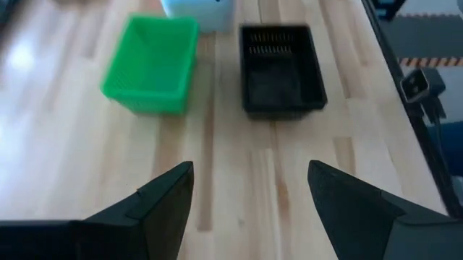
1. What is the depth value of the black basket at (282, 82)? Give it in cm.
40.4 cm
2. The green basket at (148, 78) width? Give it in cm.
11.4 cm
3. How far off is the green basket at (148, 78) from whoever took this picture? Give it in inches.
16.0 in
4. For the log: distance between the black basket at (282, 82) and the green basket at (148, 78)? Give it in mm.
232 mm
